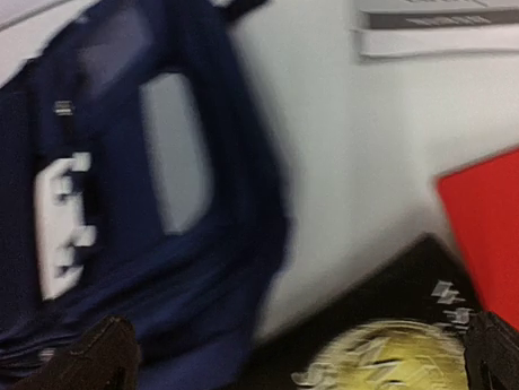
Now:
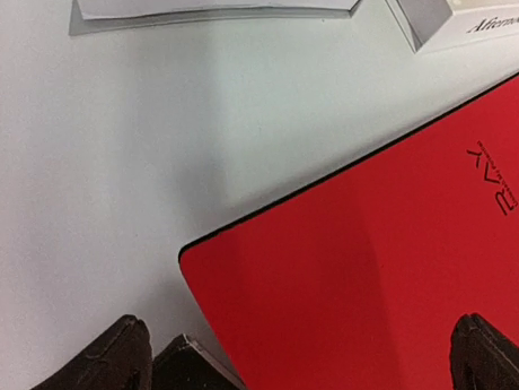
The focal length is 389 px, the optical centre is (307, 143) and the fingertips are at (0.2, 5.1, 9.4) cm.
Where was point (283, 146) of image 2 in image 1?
[491, 131]
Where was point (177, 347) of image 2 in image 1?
[422, 239]
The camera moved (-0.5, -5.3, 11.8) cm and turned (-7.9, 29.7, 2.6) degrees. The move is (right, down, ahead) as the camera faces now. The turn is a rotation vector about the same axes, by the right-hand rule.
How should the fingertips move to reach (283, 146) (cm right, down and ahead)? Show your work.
Match in image 1: (491, 131)
Lens distortion: large, but it mostly cancels out here
Without the rotation = (491, 131) rotated by (7.9, -29.7, -2.6) degrees = (276, 76)
Shift in y = 76 - 146 = -70 px
Pixels from centre = 76 - 143 = -67 px
Depth = (focal length · move down - pixels from centre · move ahead) / shift = (389 · (-5.3) - (-67) · 11.8) / (-70) = (-2061.7 - (-790.6)) / (-70) = -1271.1 / (-70) = 18.2 cm
Right of the camera = (x - centre x) · depth / focal length = (283 - 307) · 18.2 / 389 = -1.1 cm
Down from the camera = (y - centre y) · depth / focal length = (146 - 143) · 18.2 / 389 = 0.1 cm
Offset = (right, down, depth) - fingertips = (-1.1, 0.1, 18.2) - (0.2, 5.1, 9.4) = (-1.3, -5.0, 8.8) cm
Between the fingers? no
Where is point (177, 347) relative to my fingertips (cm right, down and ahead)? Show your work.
Match in image 1: (422, 239)
Lens distortion: too large to triangulate
Estimated depth ≈ 12.7 cm
Right of the camera ≈ -4.9 cm
Down from the camera ≈ 7.7 cm
Offset = (right, down, depth) - fingertips = (-4.9, 7.7, 12.7) - (0.2, 5.1, 9.4) = (-5.1, 2.6, 3.3) cm
Between the fingers? no
